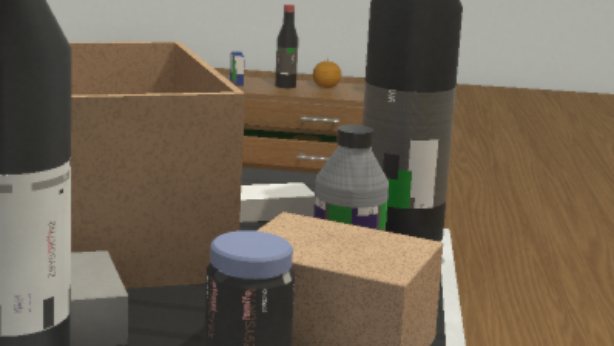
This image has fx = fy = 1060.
Camera distance of the bottle at x=414, y=82? Tell me briefly. -> The camera depth at the bottle at x=414, y=82 is 100.5 centimetres.
which is deeper the surface at x=408, y=159 or the jar at x=249, y=317
Answer in a sentence. -> Given the surface at x=408, y=159 and the jar at x=249, y=317, the farther one from the lens is the surface at x=408, y=159.
Estimate, in the real 3D scene, the distance from the surface at x=111, y=178 to the jar at x=249, y=317. Answer in a sentence. -> The vector from the surface at x=111, y=178 to the jar at x=249, y=317 has a length of 22.7 centimetres.
